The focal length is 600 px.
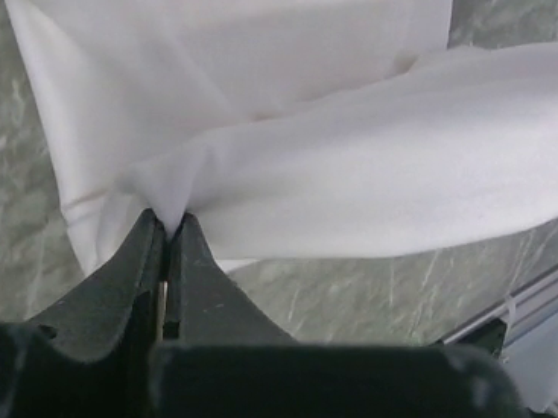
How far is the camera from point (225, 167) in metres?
0.151

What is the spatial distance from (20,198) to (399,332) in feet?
1.163

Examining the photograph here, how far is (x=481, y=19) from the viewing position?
38.7cm

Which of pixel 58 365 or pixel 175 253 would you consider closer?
pixel 58 365

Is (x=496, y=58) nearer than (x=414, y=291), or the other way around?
(x=496, y=58)

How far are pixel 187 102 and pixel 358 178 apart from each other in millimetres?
124

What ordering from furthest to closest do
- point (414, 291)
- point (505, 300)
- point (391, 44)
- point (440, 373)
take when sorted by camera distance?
point (505, 300)
point (414, 291)
point (391, 44)
point (440, 373)

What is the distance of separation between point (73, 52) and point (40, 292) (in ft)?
0.400

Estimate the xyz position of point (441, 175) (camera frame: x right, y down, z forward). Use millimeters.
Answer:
(46, -10, 177)

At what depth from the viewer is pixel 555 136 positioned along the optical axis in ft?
0.617

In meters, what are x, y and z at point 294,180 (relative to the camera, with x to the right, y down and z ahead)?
(0.004, -0.008, 0.161)

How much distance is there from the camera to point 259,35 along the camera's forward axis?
0.278 metres

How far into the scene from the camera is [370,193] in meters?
0.172

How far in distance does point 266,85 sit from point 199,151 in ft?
0.491

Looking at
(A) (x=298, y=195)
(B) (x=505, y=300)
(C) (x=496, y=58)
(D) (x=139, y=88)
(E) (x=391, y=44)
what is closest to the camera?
(A) (x=298, y=195)

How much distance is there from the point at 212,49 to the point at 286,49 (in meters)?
0.043

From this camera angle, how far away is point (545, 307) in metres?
0.682

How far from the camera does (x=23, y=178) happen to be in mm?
247

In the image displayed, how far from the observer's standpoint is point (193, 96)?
0.268 m

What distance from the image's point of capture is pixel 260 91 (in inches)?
11.44

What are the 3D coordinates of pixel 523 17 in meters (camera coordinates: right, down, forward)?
(0.164, -0.129, 0.413)
